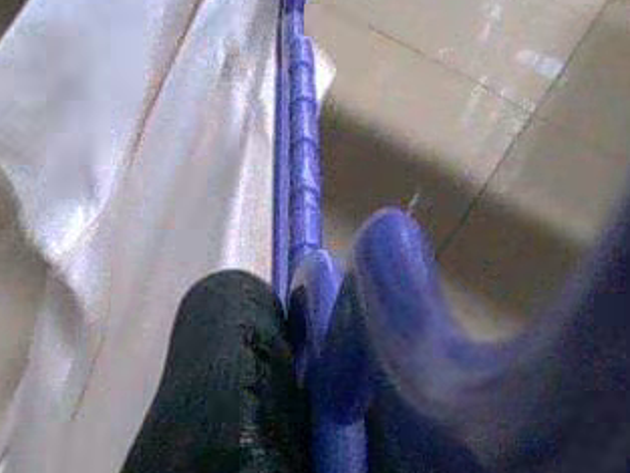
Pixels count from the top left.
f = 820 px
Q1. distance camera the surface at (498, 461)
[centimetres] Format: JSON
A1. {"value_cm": 6.3}

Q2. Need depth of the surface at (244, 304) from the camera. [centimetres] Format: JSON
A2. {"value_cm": 8.1}

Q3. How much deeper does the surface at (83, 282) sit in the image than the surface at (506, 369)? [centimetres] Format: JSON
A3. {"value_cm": 25.5}

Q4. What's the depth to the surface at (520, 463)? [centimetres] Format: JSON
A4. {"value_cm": 6.2}

